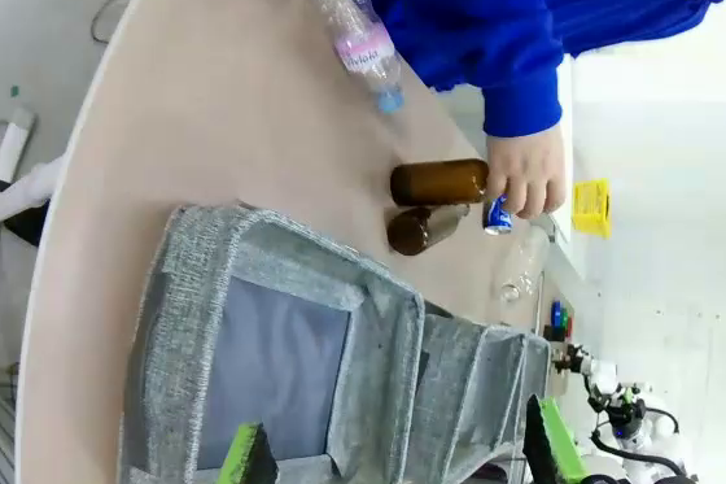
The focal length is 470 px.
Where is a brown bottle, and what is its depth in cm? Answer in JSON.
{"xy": [449, 182], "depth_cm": 52.5}
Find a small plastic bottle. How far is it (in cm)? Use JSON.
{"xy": [366, 51], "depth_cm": 43.0}
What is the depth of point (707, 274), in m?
2.76
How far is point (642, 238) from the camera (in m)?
3.07
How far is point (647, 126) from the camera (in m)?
2.07
